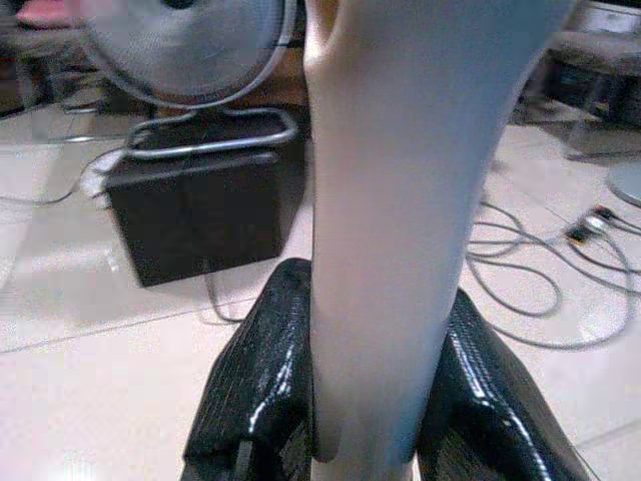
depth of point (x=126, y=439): 69 centimetres
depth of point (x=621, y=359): 85 centimetres
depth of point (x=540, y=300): 96 centimetres
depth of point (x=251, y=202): 94 centimetres
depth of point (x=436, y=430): 6 centimetres
